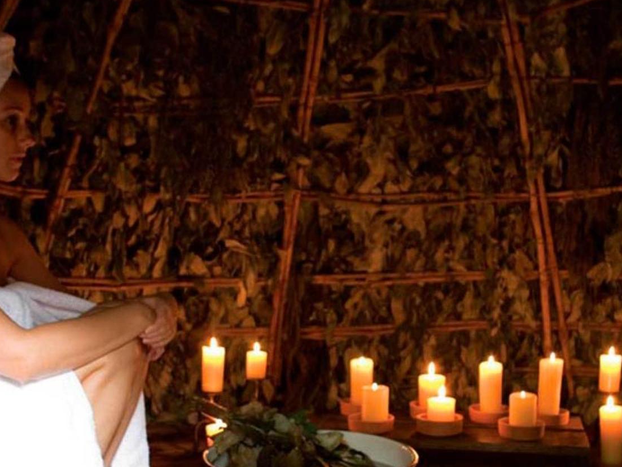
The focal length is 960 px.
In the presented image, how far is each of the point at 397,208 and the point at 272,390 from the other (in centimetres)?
85

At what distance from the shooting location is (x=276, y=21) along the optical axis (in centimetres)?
347

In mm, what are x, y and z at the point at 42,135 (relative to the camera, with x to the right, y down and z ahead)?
(-936, -339, 3341)

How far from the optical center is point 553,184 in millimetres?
3599

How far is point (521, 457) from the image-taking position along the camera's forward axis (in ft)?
10.6

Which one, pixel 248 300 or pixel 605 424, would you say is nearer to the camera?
pixel 605 424

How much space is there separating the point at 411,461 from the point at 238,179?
59.0 inches

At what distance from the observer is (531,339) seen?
369 centimetres

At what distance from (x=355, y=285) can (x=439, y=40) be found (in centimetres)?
98

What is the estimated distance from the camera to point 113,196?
11.4ft

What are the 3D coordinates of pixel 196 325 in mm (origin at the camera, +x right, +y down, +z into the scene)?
(-437, 353, 3650)

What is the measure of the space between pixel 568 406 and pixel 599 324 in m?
0.33

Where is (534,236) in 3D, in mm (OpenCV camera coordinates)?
(849, 14, 3636)

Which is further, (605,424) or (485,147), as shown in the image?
(485,147)

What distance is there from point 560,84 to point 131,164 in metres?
1.57

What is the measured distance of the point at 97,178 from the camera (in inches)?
137

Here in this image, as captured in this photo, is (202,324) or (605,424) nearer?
(605,424)

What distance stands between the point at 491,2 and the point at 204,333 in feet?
5.30

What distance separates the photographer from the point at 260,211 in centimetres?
363

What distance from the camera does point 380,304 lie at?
377 cm

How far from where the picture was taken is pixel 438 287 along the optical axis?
148 inches
